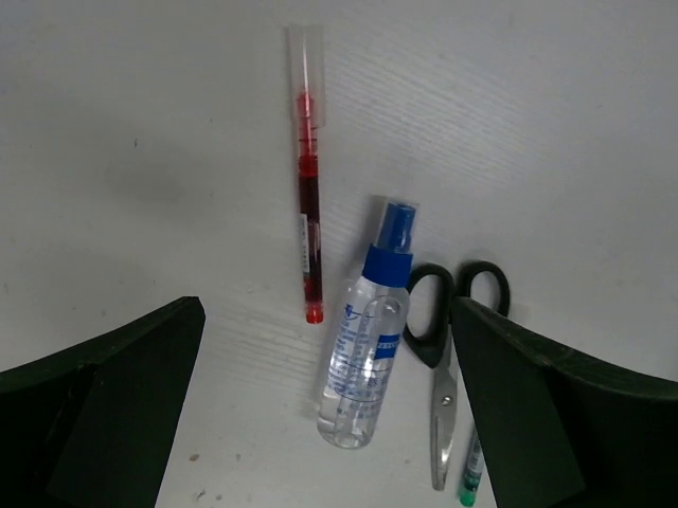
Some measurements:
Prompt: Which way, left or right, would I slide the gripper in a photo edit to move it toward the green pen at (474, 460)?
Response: Right.

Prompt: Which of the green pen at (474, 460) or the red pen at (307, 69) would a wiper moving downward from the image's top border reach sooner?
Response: The red pen.

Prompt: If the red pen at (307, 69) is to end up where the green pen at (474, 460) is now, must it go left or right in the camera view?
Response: Right.

